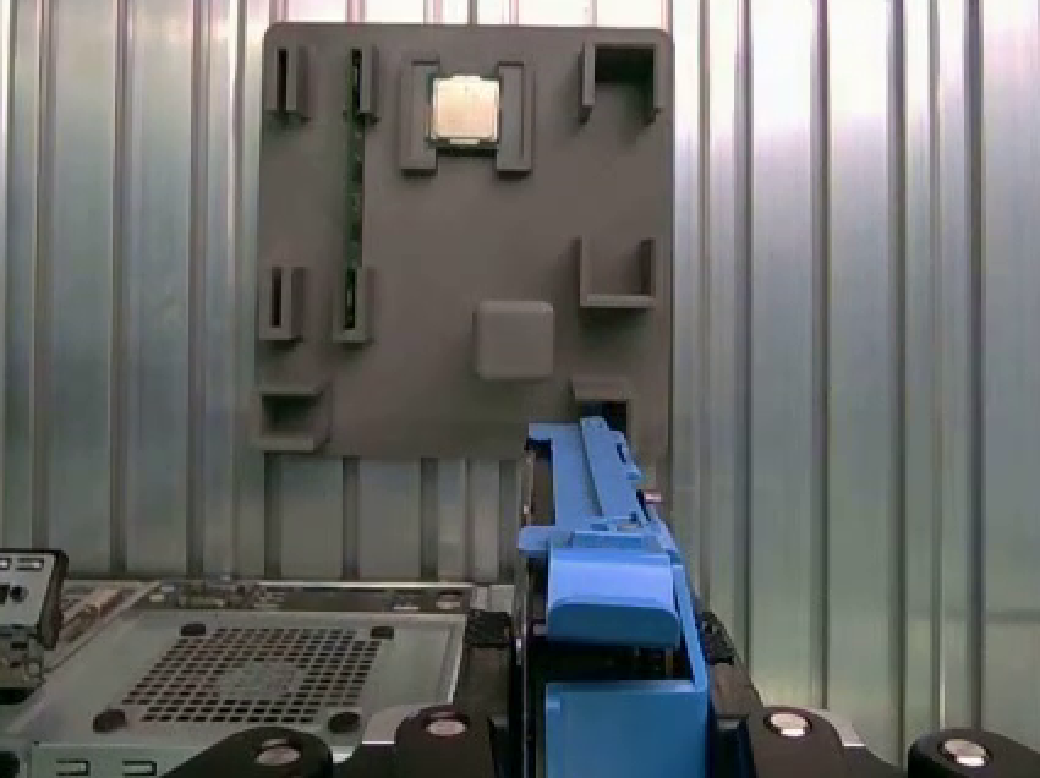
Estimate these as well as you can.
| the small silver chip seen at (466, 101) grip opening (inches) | 1.3 |
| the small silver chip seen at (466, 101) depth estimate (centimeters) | 47.2 |
